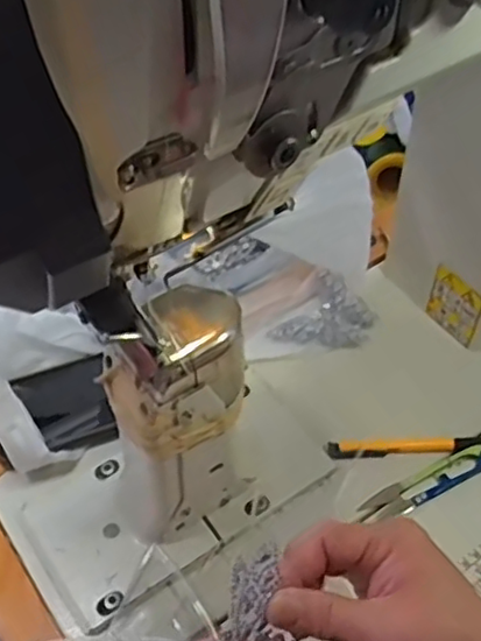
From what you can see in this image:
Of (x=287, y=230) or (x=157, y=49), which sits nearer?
(x=157, y=49)

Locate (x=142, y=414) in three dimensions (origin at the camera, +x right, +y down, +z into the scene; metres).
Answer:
(-0.051, 0.050, 0.383)

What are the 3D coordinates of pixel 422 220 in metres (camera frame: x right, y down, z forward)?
(0.140, -0.076, 0.562)

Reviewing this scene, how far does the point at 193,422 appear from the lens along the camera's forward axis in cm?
40.0

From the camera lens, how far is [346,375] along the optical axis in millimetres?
574

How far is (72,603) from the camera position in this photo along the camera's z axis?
45.9cm

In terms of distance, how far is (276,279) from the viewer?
63.4 cm

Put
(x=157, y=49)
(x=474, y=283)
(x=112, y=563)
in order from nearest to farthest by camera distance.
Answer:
(x=157, y=49), (x=112, y=563), (x=474, y=283)

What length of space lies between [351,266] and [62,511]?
0.299 m

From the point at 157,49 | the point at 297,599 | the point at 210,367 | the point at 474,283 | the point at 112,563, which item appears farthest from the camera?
the point at 474,283

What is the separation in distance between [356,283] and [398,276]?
0.041 meters

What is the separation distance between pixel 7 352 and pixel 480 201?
0.364 m

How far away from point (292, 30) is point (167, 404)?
20.2cm

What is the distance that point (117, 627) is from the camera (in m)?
0.450

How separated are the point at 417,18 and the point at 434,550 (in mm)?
234

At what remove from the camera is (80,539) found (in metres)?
0.484

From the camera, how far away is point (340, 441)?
53.8 cm

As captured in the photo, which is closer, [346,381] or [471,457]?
[471,457]

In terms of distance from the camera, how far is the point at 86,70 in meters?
0.212

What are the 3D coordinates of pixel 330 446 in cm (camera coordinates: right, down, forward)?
(6.5, 9.1, 51.8)

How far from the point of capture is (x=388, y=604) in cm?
32.0

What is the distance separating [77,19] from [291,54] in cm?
7.6
